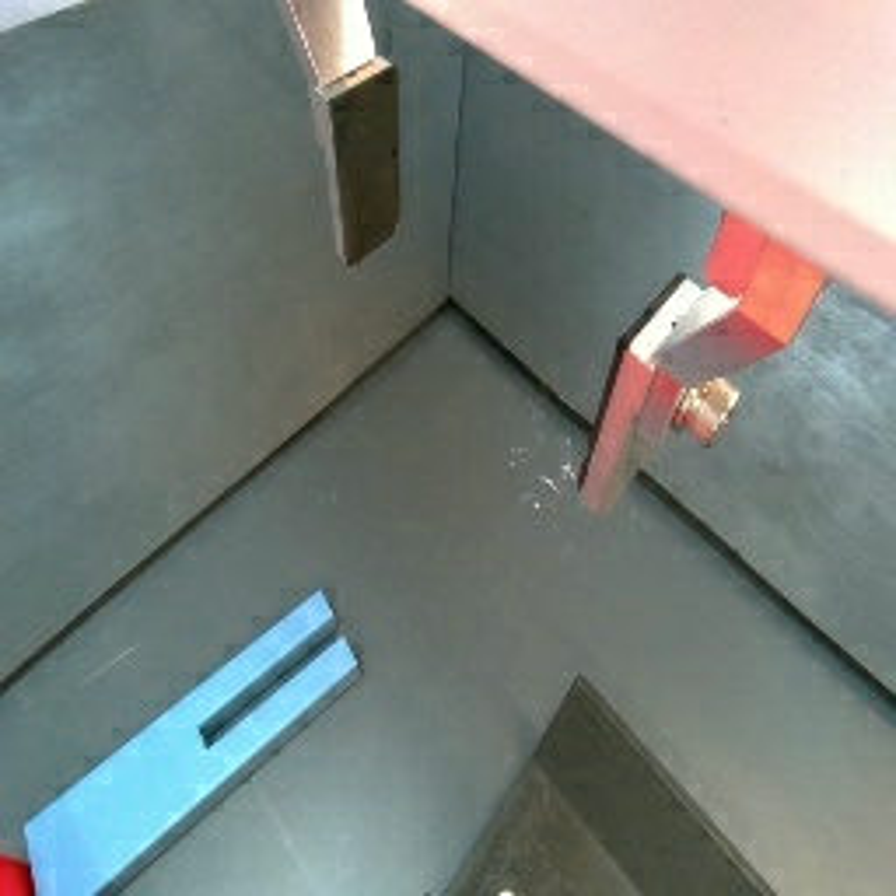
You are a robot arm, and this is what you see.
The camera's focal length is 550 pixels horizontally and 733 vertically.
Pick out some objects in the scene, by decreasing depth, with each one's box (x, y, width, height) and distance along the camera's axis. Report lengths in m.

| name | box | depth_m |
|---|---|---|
| dark gray tray | [448, 679, 326, 217] | 0.249 |
| blue slotted block | [24, 592, 336, 304] | 0.248 |

